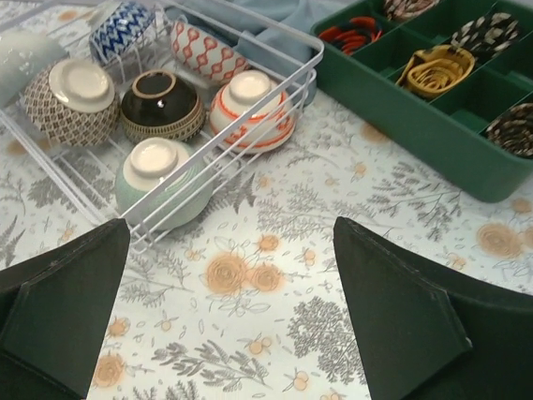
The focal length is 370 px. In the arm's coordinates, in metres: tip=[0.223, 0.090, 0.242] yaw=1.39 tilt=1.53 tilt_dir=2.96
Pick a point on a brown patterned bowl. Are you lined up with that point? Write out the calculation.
Brown patterned bowl: pixel (71, 100)
Going straight down, the gripper lands at: (262, 355)
Offset right in the image ≈ -0.200 m
Offset up in the image ≈ 0.248 m
Image right, in the arm's axes = (cos(yaw), sin(yaw)) = (cos(1.39), sin(1.39)) = (0.180, 0.984)
Image up, in the arm's axes = (-sin(yaw), cos(yaw)) = (-0.984, 0.180)
Move = offset right × image right + offset up × image up = -0.200 × (0.180, 0.984) + 0.248 × (-0.984, 0.180) = (-0.280, -0.152) m
Goal = tip + move = (0.223, 0.090) + (-0.280, -0.152) = (-0.057, -0.062) m
Length of the move = √((-0.280)² + (-0.152)²) = 0.319 m
Lined up (within 0.02 m)? 0.319 ≥ 0.02, so no
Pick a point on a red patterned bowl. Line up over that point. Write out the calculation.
Red patterned bowl: pixel (200, 52)
Going straight down, the gripper lands at: (262, 355)
Offset right in the image ≈ -0.054 m
Offset up in the image ≈ 0.313 m
Image right, in the arm's axes = (cos(yaw), sin(yaw)) = (cos(1.39), sin(1.39)) = (0.180, 0.984)
Image up, in the arm's axes = (-sin(yaw), cos(yaw)) = (-0.984, 0.180)
Move = offset right × image right + offset up × image up = -0.054 × (0.180, 0.984) + 0.313 × (-0.984, 0.180) = (-0.318, 0.003) m
Goal = tip + move = (0.223, 0.090) + (-0.318, 0.003) = (-0.095, 0.093) m
Length of the move = √((-0.318)² + 0.003²) = 0.318 m
Lined up before the move (within 0.02 m)? 0.318 ≥ 0.02, so no
